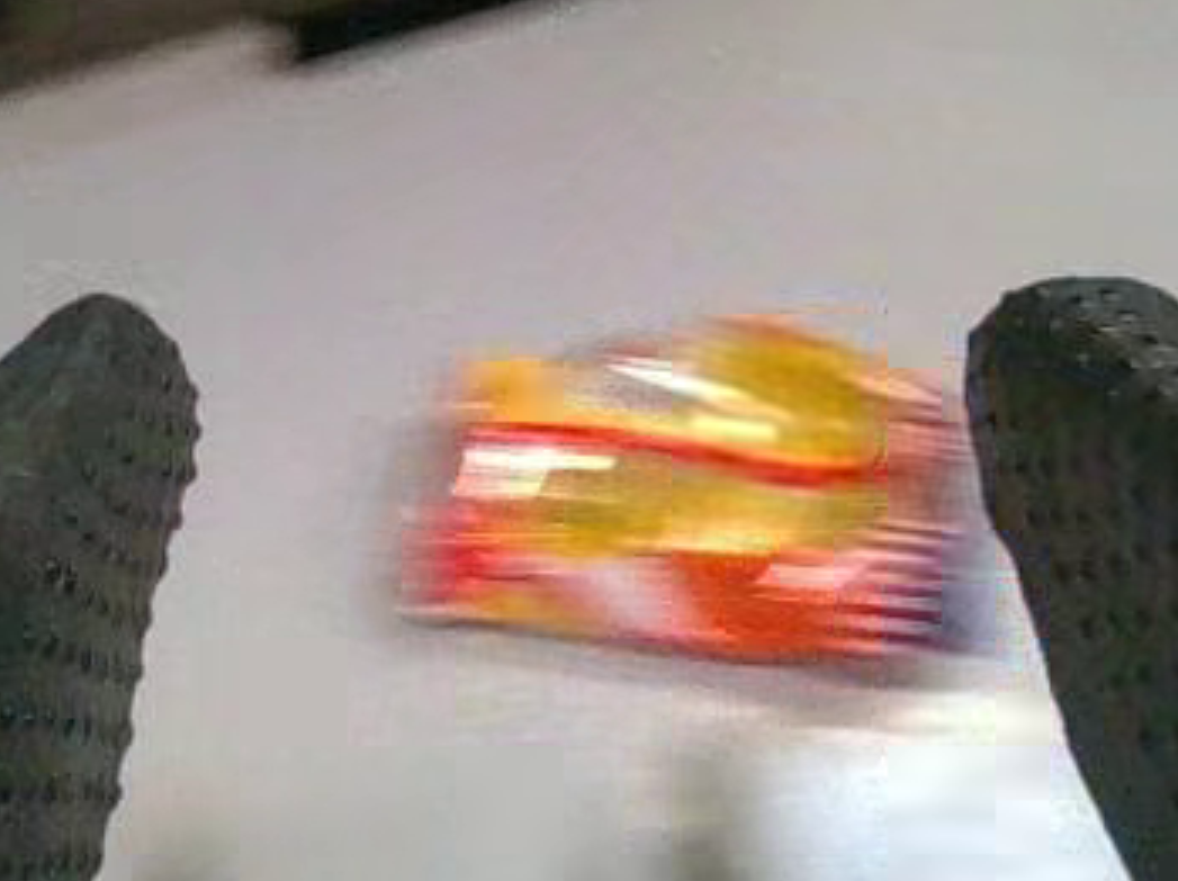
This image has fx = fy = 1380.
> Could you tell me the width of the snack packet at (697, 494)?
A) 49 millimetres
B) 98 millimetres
B)
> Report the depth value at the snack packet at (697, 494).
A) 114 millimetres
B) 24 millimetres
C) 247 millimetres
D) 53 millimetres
C)
